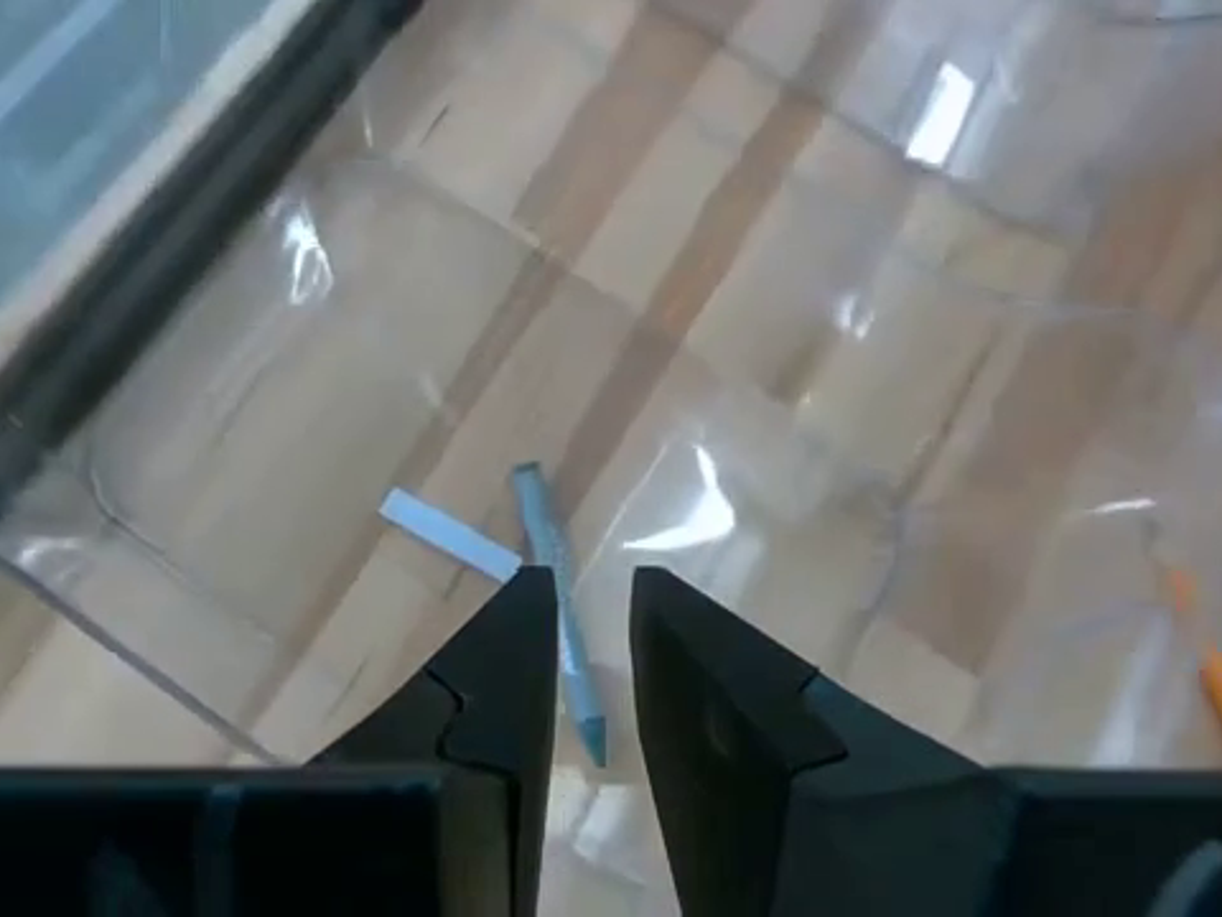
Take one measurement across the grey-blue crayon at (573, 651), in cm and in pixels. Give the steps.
Actual size ≈ 9.0 cm
Edges: (527, 465), (602, 764)
Size in the image = √((602 - 527)² + (764 - 465)²) = 308 px
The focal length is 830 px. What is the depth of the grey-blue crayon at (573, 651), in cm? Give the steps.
Depth = focal length · actual size / size in the image = 830 · 9.0 / 308 = 24.3 cm
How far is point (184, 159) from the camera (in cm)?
25.4
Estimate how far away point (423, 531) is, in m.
0.247
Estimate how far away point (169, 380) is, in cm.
25.1
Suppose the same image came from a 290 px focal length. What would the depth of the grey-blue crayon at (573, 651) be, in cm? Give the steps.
Depth = focal length · actual size / size in the image = 290 · 9.0 / 308 = 8.5 cm
